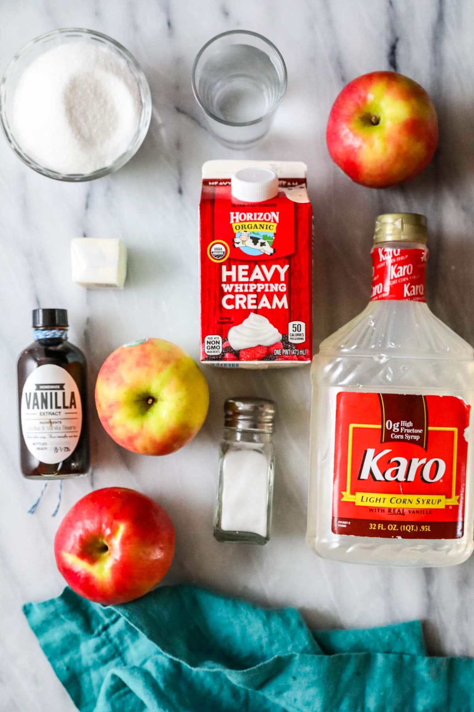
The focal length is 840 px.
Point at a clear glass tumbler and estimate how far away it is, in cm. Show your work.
Pixel: (239, 85)
Edge pixels: (238, 30), (239, 146)
Apparent size = √((239 − 238)² + (146 − 30)²) = 116 px
Physical size ≈ 7.5 cm
Distance = focal length × physical size ÷ apparent size = 840 × 7.5 ÷ 116 = 54.3 cm
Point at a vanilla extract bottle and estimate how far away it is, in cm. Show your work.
Pixel: (52, 402)
Edge pixels: (49, 309), (55, 478)
Apparent size = √((55 − 49)² + (478 − 309)²) = 169 px
Physical size ≈ 10.6 cm
Distance = focal length × physical size ÷ apparent size = 840 × 10.6 ÷ 169 = 52.7 cm
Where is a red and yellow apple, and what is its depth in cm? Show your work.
Pixel: (113, 545)
Edge pixels: (61, 572), (168, 517)
Apparent size = √((168 − 61)² + (572 − 517)²) = 120 px
Physical size ≈ 7.3 cm
Distance = focal length × physical size ÷ apparent size = 840 × 7.3 ÷ 120 = 51.1 cm
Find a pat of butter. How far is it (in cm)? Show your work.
Pixel: (98, 262)
Edge pixels: (71, 252), (126, 273)
Apparent size = √((126 − 71)² + (273 − 252)²) = 59 px
Physical size ≈ 3.7 cm
Distance = focal length × physical size ÷ apparent size = 840 × 3.7 ÷ 59 = 52.7 cm
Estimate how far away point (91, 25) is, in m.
0.555
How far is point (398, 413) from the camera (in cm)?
50.3
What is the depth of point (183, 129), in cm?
55.4
